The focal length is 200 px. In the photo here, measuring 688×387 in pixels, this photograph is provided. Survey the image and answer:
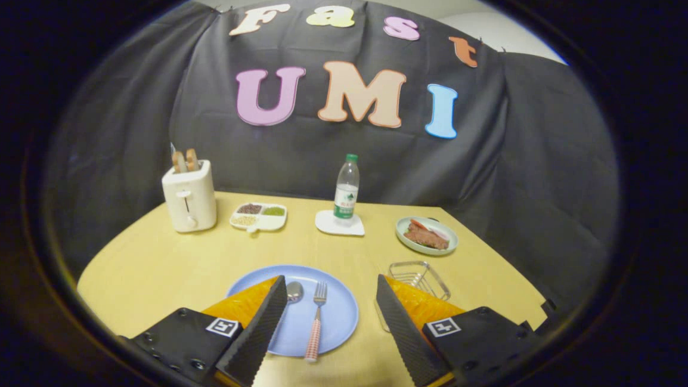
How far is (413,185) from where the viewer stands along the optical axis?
862 mm

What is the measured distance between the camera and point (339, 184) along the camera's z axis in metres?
0.541

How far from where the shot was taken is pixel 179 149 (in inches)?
25.75

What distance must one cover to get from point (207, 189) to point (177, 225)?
144mm

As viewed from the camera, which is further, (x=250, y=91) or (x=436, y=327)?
(x=250, y=91)

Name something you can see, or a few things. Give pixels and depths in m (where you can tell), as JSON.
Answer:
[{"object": "wire cutlery holder", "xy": [420, 278]}, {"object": "blue plate", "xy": [340, 320], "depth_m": 0.236}]

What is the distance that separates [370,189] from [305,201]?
0.296m

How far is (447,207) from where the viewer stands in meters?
0.923

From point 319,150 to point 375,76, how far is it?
432 millimetres

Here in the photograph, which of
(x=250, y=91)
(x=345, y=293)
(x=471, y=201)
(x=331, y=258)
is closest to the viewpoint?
(x=345, y=293)

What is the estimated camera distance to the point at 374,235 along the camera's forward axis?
0.539m

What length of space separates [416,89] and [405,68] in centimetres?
12.1

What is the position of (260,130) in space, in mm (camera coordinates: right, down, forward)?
(-328, -290, 694)

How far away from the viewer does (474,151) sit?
80.5 centimetres

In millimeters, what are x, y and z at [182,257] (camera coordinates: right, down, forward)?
(-357, 158, 297)

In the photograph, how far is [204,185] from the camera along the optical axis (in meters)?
0.389

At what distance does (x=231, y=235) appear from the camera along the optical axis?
1.409 feet

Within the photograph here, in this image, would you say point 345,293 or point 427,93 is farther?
point 427,93
